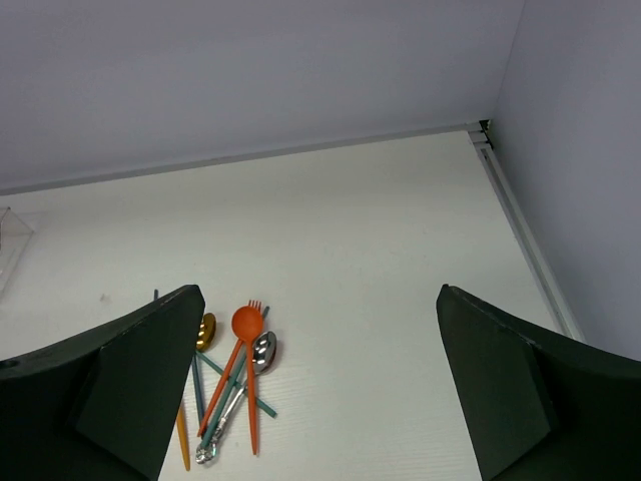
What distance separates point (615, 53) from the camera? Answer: 40.2 centimeters
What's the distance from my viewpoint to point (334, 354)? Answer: 49.7 centimeters
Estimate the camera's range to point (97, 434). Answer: 8.2 centimeters
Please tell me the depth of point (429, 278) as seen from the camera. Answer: 54.3 centimeters
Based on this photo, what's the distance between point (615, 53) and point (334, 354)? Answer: 45.1 centimeters
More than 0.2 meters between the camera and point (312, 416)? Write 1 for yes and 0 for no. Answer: 1
